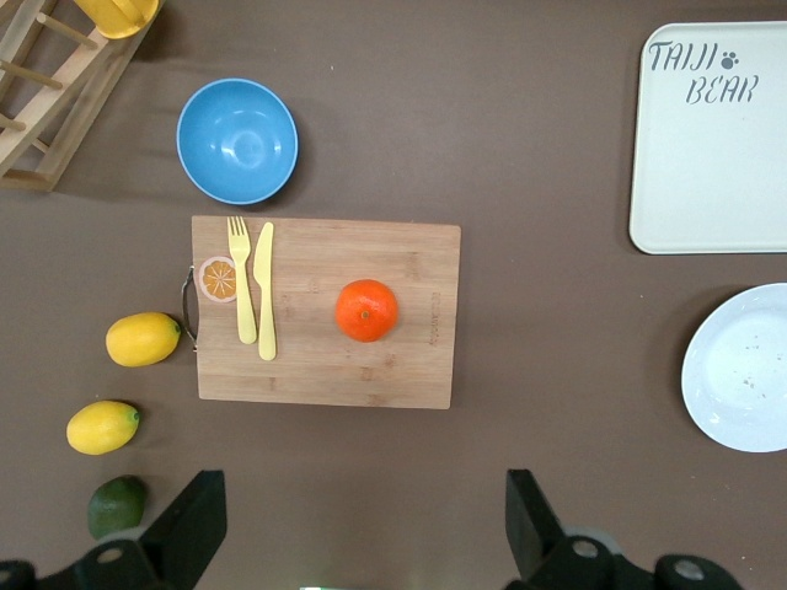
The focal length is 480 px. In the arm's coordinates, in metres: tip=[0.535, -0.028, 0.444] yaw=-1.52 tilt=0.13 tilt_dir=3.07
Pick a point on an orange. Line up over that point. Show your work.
Orange: pixel (367, 307)
Going straight down, the gripper lands at: (394, 275)
Gap right in the image ≈ -0.030 m
Gap up in the image ≈ -0.026 m
Image right, in the arm's axes = (cos(yaw), sin(yaw)) = (cos(-1.52), sin(-1.52)) = (0.051, -0.999)
Image up, in the arm's axes = (-sin(yaw), cos(yaw)) = (0.999, 0.051)
Move = gap right · image right + gap up · image up = -0.030 · (0.051, -0.999) + (-0.026) · (0.999, 0.051) = (-0.028, 0.029) m
Goal = tip + move = (0.535, -0.028) + (-0.028, 0.029) = (0.507, 0.001) m
Distance to move = √((-0.028)² + 0.029²) = 0.040 m
Lined up to begin with (within 0.02 m)? 0.040 ≥ 0.02, so no
